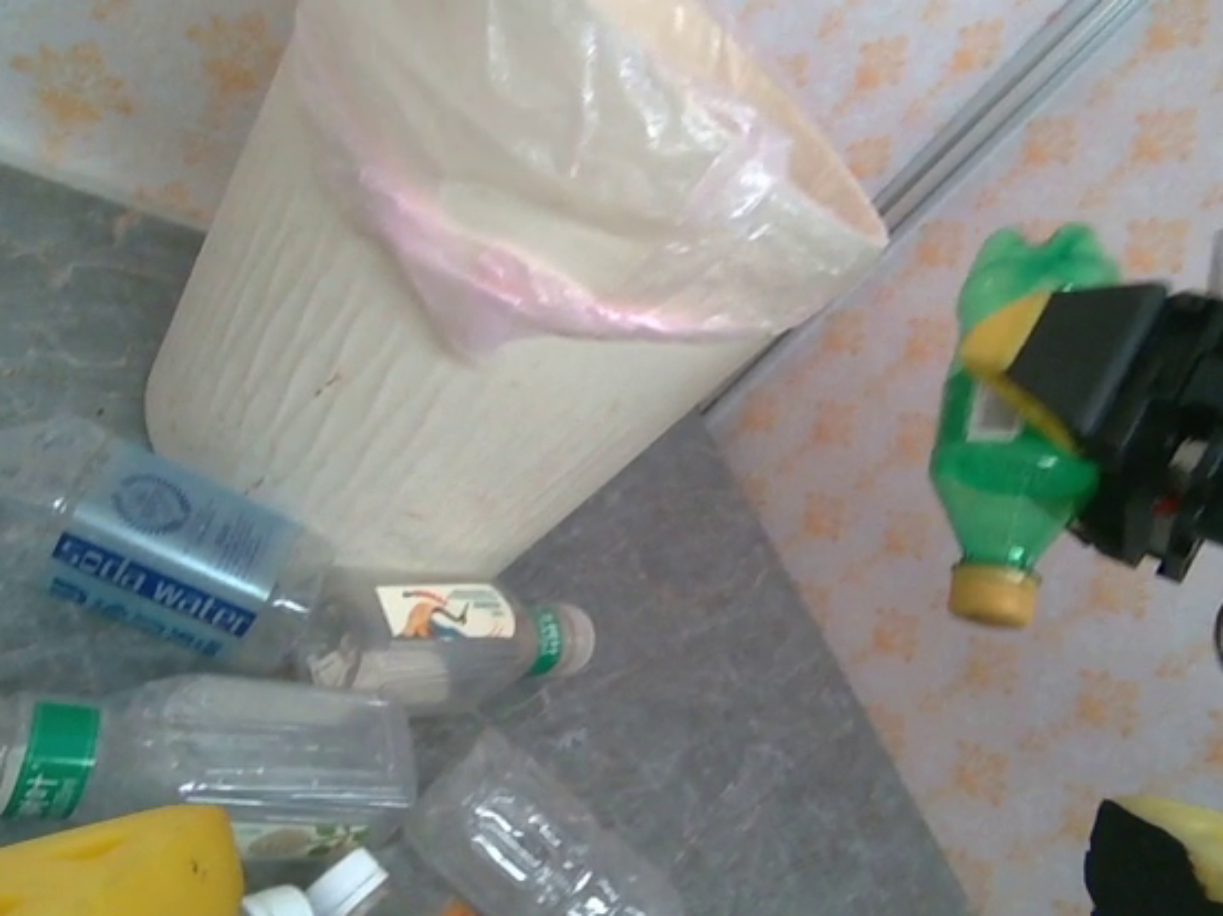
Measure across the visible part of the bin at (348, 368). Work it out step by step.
Physical size ≈ 21.8 cm
Edge pixels: (289, 45), (629, 464)
Size in pixels = √((629 − 289)² + (464 − 45)²) = 540 px
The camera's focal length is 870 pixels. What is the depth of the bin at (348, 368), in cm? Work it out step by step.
Depth = focal length × physical size / size in pixels = 870 × 21.8 / 540 = 35.1 cm
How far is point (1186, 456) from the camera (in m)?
0.278
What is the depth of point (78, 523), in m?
0.319
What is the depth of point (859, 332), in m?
0.880
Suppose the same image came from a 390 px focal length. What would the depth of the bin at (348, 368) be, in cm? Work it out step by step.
Depth = focal length × physical size / size in pixels = 390 × 21.8 / 540 = 15.7 cm
